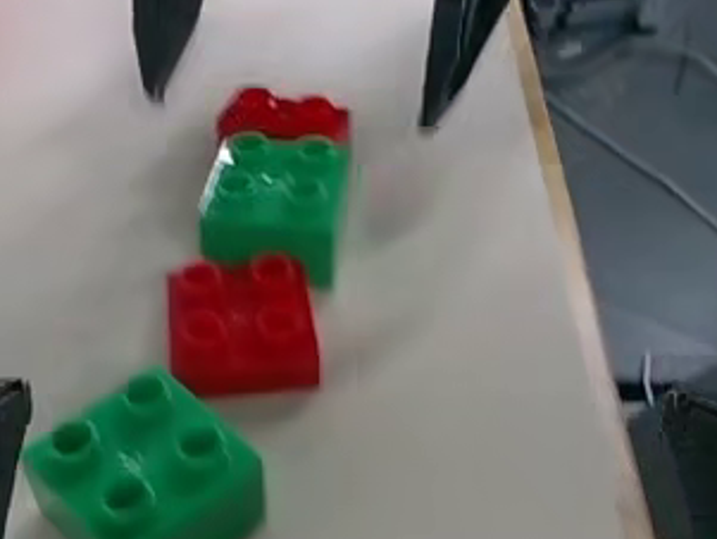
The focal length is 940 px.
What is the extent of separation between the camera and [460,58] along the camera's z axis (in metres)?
0.23

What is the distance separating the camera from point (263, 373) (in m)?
0.20

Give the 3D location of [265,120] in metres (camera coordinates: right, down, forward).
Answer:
(-0.025, -0.040, 0.257)

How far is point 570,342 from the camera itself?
213 mm

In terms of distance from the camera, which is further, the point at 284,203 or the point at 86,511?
the point at 284,203

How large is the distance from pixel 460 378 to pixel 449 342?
10mm

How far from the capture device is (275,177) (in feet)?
0.77

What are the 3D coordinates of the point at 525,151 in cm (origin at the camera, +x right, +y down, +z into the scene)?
(4.5, -3.2, 26.6)

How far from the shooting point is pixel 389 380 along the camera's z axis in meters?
0.20

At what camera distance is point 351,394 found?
201 mm

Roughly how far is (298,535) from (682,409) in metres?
0.09

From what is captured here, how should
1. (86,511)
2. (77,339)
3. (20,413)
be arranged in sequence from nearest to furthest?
1. (20,413)
2. (86,511)
3. (77,339)

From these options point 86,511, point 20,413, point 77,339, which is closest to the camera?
point 20,413

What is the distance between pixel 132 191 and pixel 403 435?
108mm

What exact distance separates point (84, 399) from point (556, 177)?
13.6cm

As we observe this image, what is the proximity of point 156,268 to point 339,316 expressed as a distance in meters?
0.05

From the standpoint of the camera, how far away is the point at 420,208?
0.25 metres

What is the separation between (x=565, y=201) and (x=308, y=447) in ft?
0.34

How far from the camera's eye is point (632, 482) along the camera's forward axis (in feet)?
0.60

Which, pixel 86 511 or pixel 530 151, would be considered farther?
pixel 530 151

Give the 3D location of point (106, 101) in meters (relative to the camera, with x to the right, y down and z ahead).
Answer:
(-0.076, -0.051, 0.284)

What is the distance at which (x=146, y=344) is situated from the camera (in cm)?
21.2

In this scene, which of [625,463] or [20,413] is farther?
[625,463]
